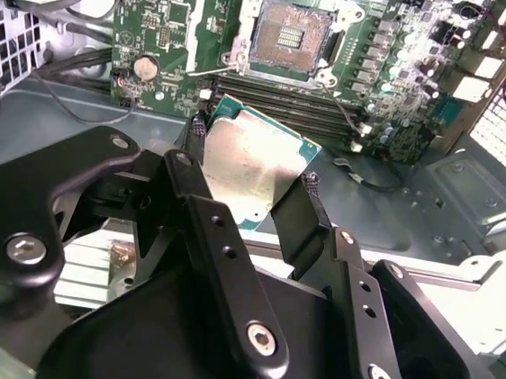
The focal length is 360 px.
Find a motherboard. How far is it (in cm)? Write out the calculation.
Pixel: (366, 58)
Endpoints: (112, 64), (501, 64)
Span in pixels = 501 - 112 = 389 px
Actual span: about 31.1 cm
Depth = focal length * actual span / span in pixels = 360 * 31.1 / 389 = 28.8 cm
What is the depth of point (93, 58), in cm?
31.7
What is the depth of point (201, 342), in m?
0.065
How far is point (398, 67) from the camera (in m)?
0.302
